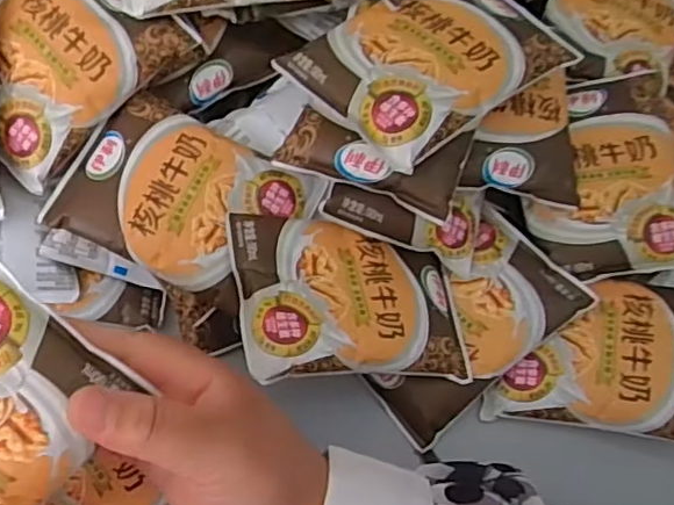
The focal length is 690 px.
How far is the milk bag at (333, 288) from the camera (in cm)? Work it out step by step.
Endpoints: (238, 298), (448, 298)
Real size ~ 11.7 cm
Size in the image = 448 - 238 = 210 px
Distance = focal length * real size / size in the image = 690 * 11.7 / 210 = 38.4 cm
